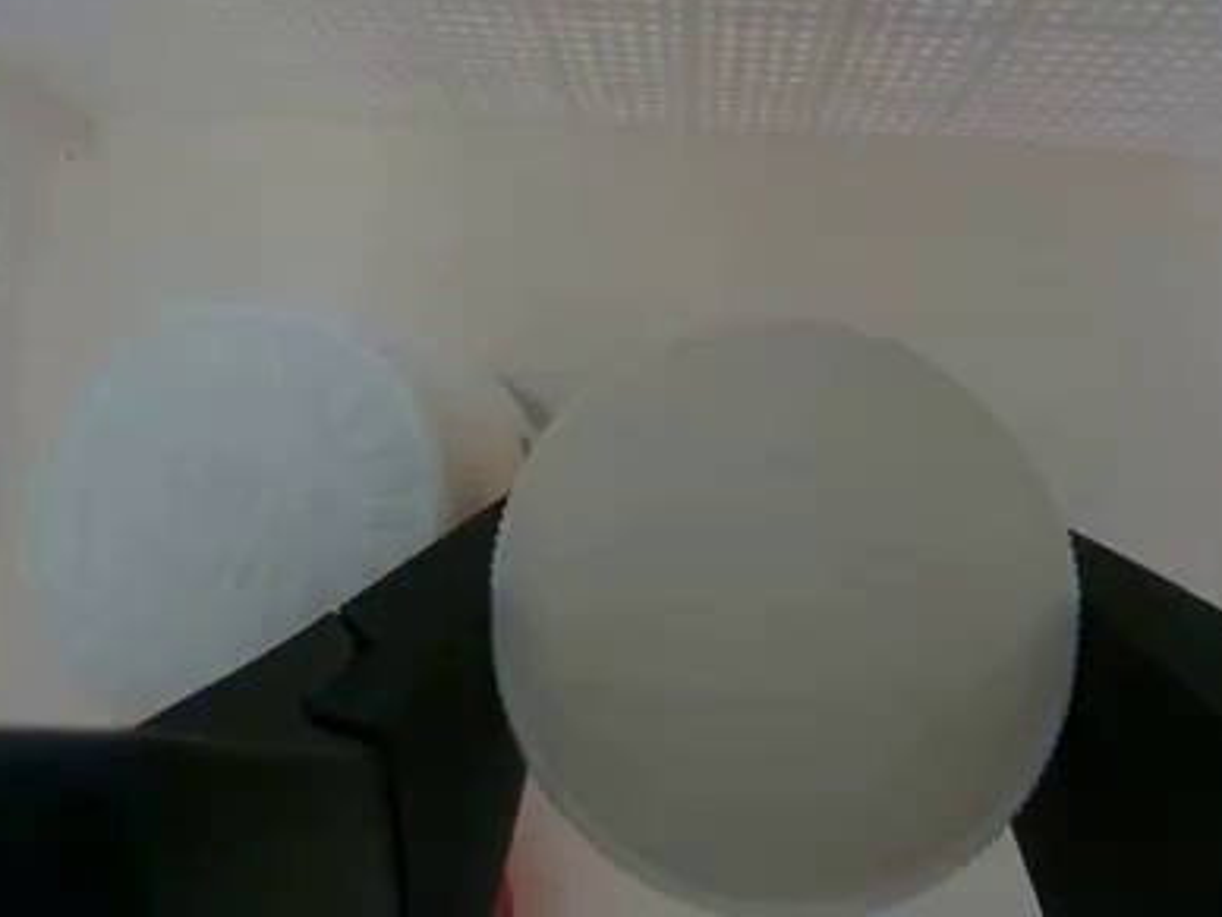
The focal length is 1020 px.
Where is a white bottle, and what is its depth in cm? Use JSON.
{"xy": [782, 609], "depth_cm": 7.4}
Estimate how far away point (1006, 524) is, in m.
0.074
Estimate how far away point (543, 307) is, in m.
0.187
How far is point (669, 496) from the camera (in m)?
0.075
